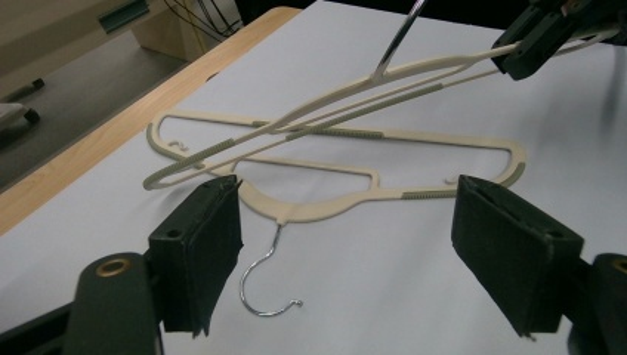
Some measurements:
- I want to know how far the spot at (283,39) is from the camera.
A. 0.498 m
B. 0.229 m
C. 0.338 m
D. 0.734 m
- A
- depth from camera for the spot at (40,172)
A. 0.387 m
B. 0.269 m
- A
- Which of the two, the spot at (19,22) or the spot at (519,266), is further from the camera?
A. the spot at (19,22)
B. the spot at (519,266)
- A
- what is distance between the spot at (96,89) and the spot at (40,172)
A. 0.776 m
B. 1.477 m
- B
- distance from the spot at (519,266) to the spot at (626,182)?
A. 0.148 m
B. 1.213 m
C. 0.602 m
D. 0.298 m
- D
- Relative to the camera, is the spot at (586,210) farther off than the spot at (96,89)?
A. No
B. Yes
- A
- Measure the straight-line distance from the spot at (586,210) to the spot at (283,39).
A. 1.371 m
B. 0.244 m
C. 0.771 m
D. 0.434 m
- D
